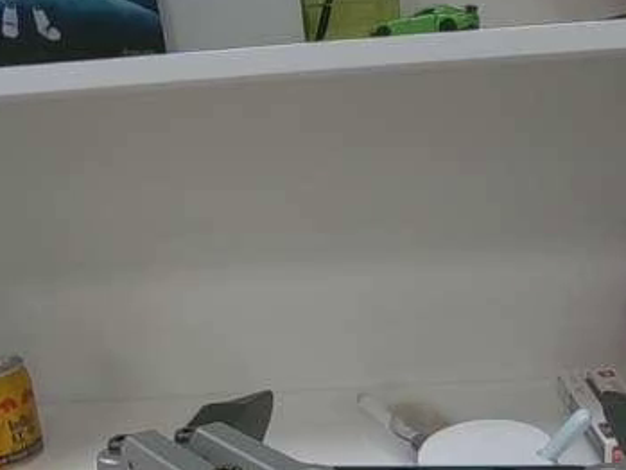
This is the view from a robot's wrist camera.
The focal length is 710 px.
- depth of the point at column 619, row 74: 0.649 metres
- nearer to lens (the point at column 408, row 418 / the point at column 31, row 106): the point at column 408, row 418
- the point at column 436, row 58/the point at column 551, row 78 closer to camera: the point at column 436, row 58
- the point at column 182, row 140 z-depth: 0.735 metres
